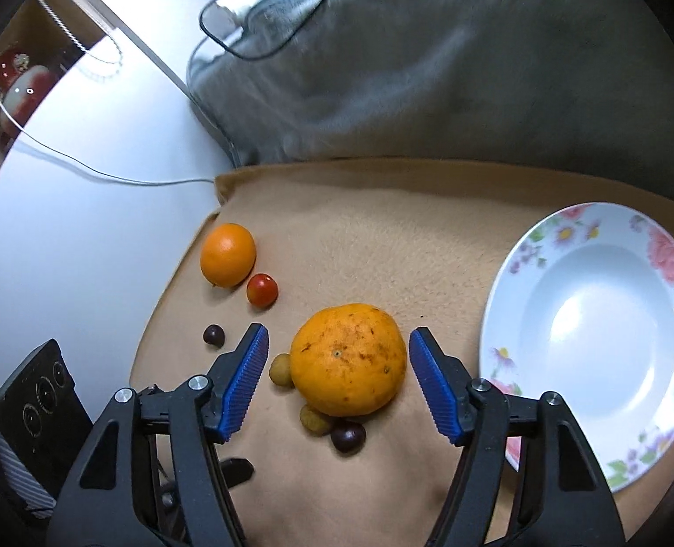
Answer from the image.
Out of the surface at <250, 445> and the surface at <490, 86>, which one is the farther away?
The surface at <250, 445>.
Out of the surface at <518, 336> and the surface at <339, 457>, which one is the farther away?
The surface at <339, 457>.
Out of the surface at <228, 75> and the surface at <381, 127>, which one is the farther away?
The surface at <228, 75>.
I want to know how far the surface at <447, 173> is from the camera. (Unit: cm) A rough figure will do.
21 centimetres.
If you stretched a string from the surface at <250, 445> straight to the surface at <381, 127>, how long would it be, in cm? A rough figure will do.
30 centimetres.
In three-dimensional space, how far apart are the surface at <518, 336> and the surface at <228, 75>, in cm? A rough figure will do.
38 centimetres.
